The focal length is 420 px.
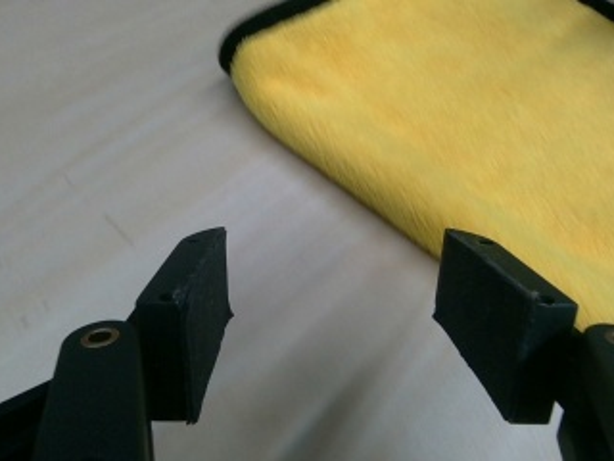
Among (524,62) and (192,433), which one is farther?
(524,62)

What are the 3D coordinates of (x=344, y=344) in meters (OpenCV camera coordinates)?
(0.012, 0.038, 0.137)

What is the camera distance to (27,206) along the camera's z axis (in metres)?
0.16

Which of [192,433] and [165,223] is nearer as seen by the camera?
[192,433]

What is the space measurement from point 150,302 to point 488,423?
0.363 feet

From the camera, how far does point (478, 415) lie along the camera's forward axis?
0.13 meters

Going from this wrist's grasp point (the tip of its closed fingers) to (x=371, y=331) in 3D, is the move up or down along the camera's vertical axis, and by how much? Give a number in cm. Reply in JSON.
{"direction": "down", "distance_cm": 2.6}

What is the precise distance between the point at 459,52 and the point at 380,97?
60mm

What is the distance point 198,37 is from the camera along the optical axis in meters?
0.22

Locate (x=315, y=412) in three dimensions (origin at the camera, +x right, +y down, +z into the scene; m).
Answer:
(0.003, 0.055, 0.126)

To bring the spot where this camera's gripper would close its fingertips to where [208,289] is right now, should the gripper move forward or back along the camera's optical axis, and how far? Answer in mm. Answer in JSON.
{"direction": "back", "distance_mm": 30}

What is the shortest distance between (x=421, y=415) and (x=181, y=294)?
0.301ft

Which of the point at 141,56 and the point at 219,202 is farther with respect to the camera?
the point at 141,56

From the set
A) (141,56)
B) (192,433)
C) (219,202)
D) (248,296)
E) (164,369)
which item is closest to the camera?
(164,369)

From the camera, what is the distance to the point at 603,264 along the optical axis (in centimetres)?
15.1

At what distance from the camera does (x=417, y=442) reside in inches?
4.85

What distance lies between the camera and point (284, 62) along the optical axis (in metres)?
0.19

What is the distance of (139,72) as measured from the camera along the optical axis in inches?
7.96

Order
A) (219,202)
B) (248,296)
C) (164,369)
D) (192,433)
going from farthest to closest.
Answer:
1. (219,202)
2. (248,296)
3. (192,433)
4. (164,369)

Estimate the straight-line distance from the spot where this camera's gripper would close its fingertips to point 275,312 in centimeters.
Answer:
3.9

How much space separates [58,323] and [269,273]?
72mm

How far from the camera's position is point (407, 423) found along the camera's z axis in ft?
0.41

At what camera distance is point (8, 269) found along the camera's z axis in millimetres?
144

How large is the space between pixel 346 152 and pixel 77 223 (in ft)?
0.36

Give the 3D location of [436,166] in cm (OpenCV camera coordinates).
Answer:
(5.4, -2.7, 17.5)

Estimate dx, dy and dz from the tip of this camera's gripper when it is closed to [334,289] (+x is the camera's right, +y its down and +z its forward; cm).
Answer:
(0.3, 1.3, 3.4)

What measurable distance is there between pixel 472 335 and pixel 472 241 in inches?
0.80
